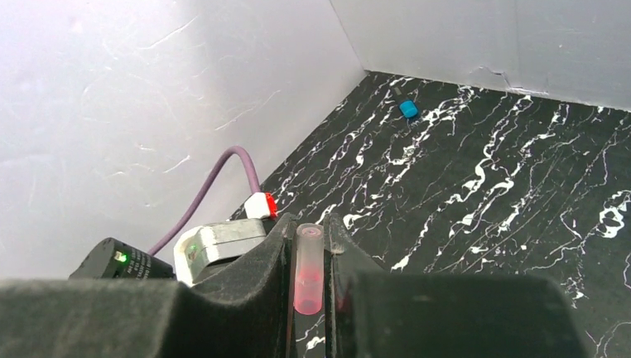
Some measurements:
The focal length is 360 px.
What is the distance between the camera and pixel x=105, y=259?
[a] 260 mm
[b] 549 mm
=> [a]
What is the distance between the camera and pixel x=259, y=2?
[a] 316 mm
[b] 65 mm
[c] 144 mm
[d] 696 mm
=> [d]
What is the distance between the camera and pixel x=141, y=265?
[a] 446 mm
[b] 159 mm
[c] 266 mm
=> [c]
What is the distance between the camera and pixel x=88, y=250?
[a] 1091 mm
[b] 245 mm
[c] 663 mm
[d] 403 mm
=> [c]
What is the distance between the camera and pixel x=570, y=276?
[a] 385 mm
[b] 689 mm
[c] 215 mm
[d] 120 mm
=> [a]
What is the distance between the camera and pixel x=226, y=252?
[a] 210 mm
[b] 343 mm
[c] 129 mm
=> [a]
